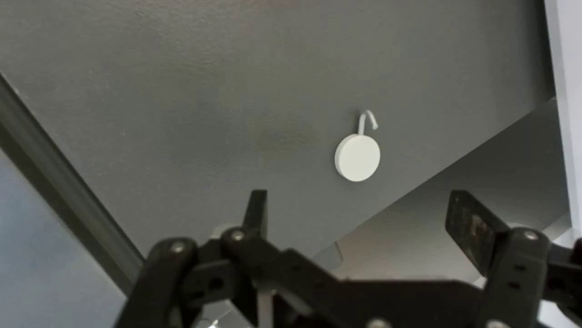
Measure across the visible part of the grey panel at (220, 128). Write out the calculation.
Physical size ≈ 32.7 cm
Edges: (45, 128), (504, 128)
Size in the image = 504 - 45 = 459 px
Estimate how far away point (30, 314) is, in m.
0.186
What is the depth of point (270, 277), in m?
0.089
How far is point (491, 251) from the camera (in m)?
0.125
